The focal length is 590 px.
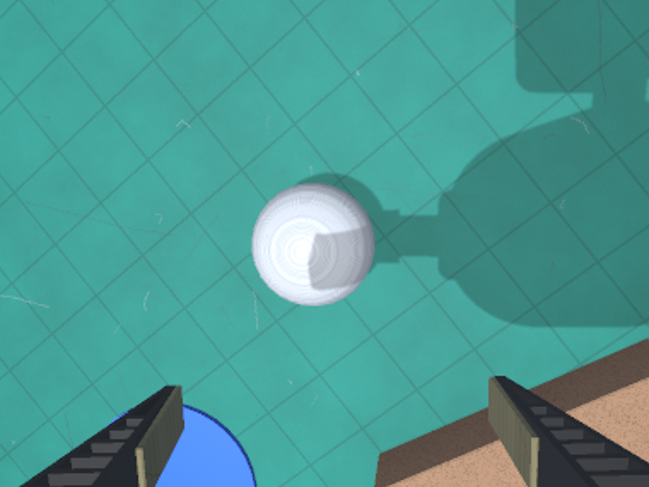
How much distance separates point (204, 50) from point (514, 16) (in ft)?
0.496

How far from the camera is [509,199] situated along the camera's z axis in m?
0.284

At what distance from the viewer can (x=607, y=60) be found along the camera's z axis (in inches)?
10.63

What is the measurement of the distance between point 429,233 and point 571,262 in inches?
2.70

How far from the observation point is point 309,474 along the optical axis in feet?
1.040

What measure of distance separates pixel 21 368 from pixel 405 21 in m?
0.282

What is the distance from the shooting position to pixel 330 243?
0.245 metres

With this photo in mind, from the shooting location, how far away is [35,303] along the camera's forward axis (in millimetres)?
331

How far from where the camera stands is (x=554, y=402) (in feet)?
0.874

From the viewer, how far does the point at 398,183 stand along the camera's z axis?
0.956 ft

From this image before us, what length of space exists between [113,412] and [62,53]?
0.644 feet

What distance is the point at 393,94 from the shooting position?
287 millimetres

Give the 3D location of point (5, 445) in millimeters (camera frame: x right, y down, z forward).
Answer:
(-186, 118, 345)

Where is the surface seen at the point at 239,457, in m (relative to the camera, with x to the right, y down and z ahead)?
(-0.046, 0.115, 0.318)
